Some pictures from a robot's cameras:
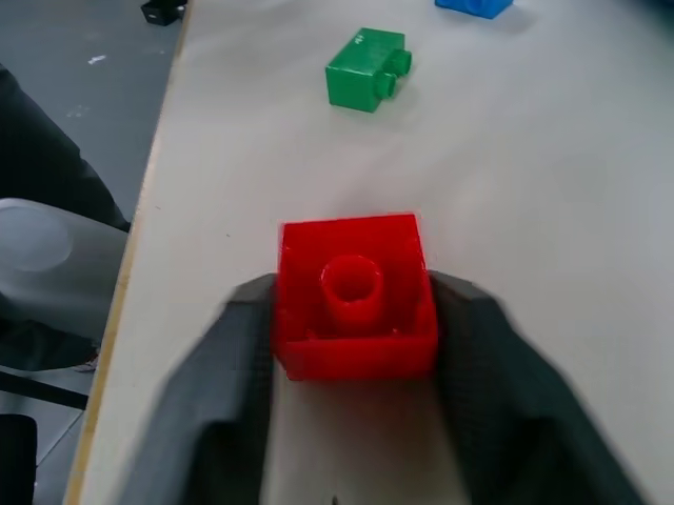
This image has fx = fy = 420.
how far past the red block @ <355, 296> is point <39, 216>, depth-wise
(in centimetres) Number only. 23.5
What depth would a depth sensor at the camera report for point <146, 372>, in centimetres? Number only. 10.3
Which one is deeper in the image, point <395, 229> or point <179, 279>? point <179, 279>
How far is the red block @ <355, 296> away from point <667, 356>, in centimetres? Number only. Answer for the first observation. 7.0
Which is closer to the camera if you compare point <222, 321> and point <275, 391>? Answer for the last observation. point <222, 321>
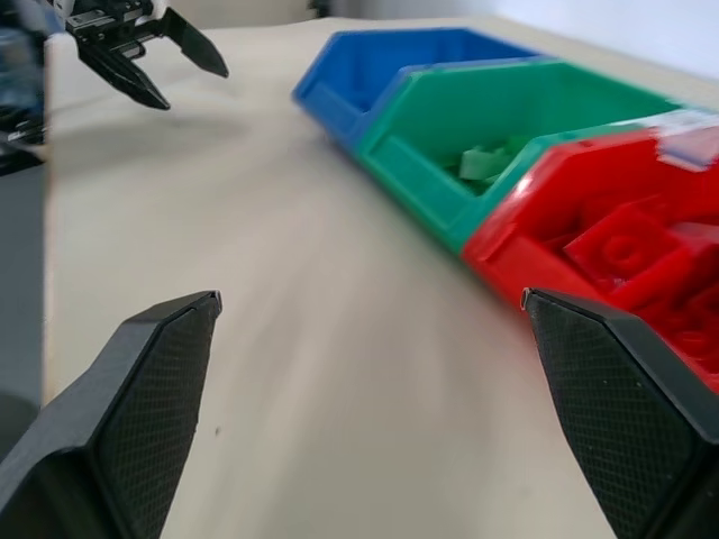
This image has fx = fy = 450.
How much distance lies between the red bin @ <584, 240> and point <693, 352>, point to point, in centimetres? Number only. 6.2
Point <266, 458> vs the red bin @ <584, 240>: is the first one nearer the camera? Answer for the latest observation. Yes.
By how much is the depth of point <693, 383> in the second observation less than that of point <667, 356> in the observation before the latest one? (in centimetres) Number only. 2.9
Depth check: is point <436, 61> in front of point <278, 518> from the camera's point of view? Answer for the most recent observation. No.
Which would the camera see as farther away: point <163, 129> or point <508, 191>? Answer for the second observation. point <163, 129>
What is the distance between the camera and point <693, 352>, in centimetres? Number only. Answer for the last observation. 18.0
